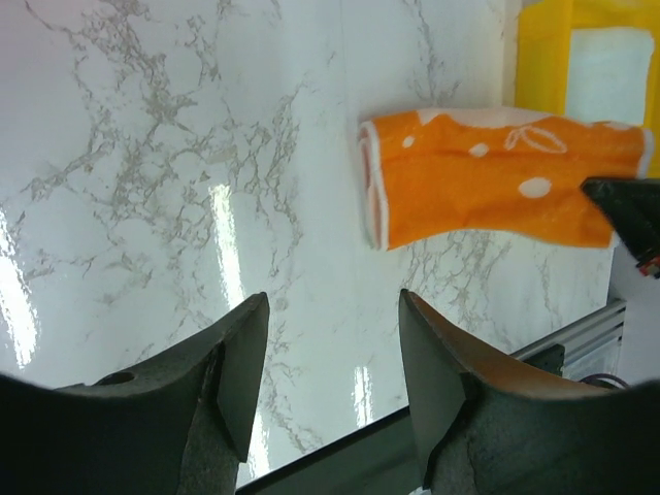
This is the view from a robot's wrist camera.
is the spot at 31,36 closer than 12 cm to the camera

no

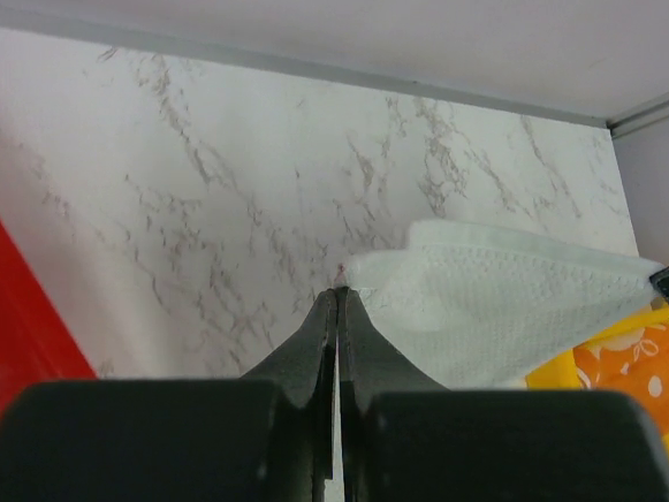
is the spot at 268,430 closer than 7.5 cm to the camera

yes

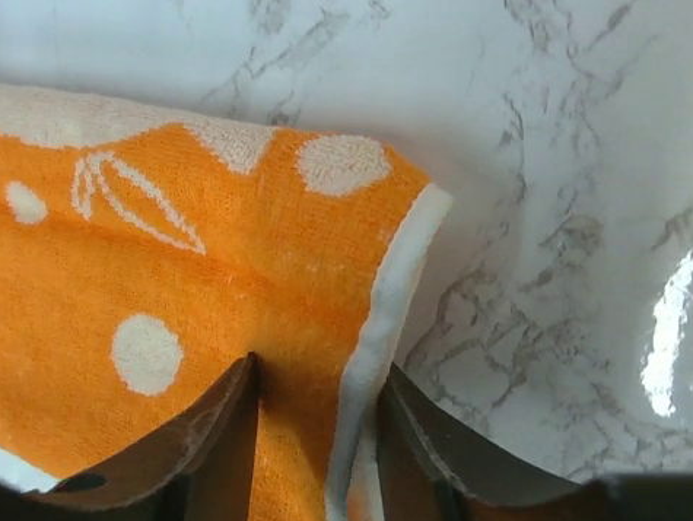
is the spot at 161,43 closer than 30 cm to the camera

yes

